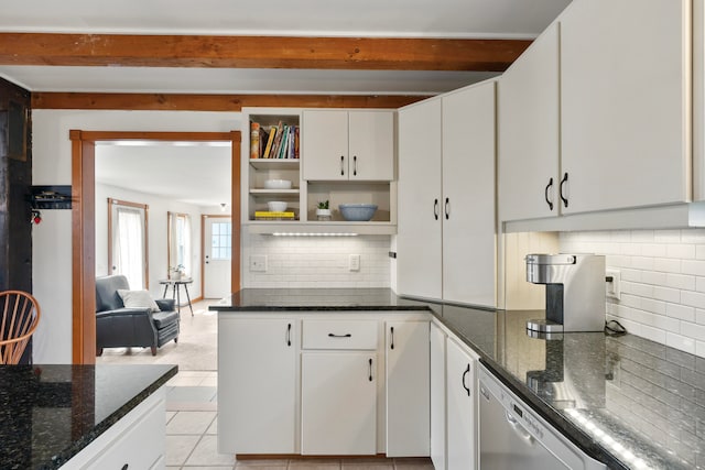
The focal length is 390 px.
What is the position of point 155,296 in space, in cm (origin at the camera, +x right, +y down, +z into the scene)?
(-373, 117, 745)

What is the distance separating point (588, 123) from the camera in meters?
1.37

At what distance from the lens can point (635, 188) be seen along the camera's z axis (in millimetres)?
1150

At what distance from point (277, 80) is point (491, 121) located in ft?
4.85

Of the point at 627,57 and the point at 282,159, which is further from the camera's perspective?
the point at 282,159

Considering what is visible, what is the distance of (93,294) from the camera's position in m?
3.02

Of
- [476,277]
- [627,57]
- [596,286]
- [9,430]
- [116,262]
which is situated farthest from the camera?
[116,262]

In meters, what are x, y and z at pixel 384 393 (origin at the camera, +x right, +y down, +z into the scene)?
(0.18, 0.89, 2.22)

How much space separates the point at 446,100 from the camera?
2.31 metres

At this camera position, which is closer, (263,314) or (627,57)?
(627,57)

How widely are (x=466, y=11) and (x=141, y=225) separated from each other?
6.74 meters

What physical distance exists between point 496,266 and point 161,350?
14.5 feet

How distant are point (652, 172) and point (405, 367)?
5.07 ft

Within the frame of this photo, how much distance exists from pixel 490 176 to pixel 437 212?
369 millimetres

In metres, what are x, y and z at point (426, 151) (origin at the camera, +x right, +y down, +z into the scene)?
(0.45, -0.51, 2.40)

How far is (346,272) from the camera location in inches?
116

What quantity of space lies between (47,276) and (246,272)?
146cm

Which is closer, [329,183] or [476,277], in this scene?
[476,277]

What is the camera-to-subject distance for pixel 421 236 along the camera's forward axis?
2.43 metres

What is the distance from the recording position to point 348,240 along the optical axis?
2938 mm

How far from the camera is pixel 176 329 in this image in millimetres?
5199

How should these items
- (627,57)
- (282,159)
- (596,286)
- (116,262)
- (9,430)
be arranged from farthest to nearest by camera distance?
(116,262)
(282,159)
(596,286)
(627,57)
(9,430)

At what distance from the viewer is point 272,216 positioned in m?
2.66
